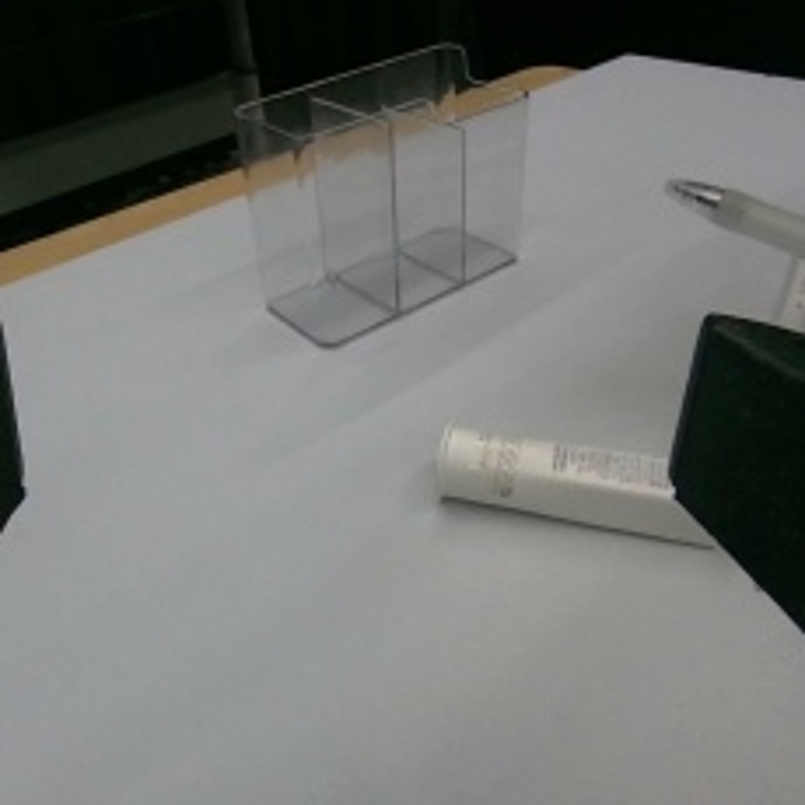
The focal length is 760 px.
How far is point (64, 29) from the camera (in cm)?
192.9
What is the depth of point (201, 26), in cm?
209.9
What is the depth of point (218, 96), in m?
1.87
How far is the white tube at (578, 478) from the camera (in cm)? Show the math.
True size ≈ 2.3 cm
Edge pixels: (571, 518), (584, 449)
Size in pixels = sqrt((584 - 571)^2 + (518 - 449)^2) = 70 px
Distance = focal length * true size / size in pixels = 760 * 2.3 / 70 = 25.0 cm
